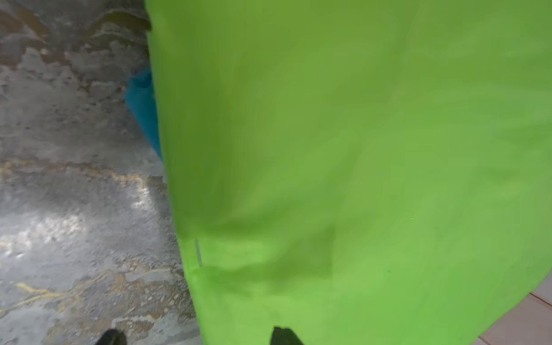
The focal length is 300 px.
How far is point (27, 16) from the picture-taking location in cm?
7.6

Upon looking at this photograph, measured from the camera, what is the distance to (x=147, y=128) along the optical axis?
9.6 centimetres

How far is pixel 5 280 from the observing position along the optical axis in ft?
0.318

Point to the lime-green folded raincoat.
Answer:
(394, 118)

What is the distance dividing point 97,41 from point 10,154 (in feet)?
0.154

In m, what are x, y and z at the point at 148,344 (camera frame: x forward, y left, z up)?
(0.148, 0.067, -0.085)

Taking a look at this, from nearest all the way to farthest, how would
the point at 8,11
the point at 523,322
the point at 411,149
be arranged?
the point at 8,11, the point at 411,149, the point at 523,322

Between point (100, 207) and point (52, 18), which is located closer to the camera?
point (52, 18)

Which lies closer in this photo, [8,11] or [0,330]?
[8,11]

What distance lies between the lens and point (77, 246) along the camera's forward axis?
10.8 cm

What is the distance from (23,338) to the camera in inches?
4.30

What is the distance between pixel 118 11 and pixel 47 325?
0.125m

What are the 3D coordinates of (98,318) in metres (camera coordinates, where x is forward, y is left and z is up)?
(0.126, 0.083, -0.065)

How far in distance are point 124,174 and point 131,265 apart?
42 mm

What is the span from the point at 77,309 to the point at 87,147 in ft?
0.238

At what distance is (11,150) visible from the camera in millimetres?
84

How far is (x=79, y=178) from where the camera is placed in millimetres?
100

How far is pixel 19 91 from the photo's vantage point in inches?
3.17
